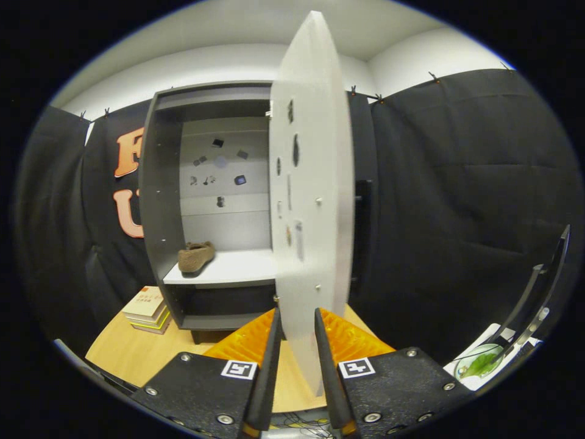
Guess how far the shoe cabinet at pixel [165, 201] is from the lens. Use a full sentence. Looking through the camera, the shoe cabinet at pixel [165, 201] is about 51.7 centimetres away.
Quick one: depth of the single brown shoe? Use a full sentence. The single brown shoe has a depth from the camera of 46.8 centimetres.
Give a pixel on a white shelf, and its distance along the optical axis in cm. [226, 268], 52.6 centimetres
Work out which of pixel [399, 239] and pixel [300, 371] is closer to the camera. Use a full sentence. Weighing pixel [399, 239] against pixel [300, 371] for camera distance, the nearer is pixel [300, 371].
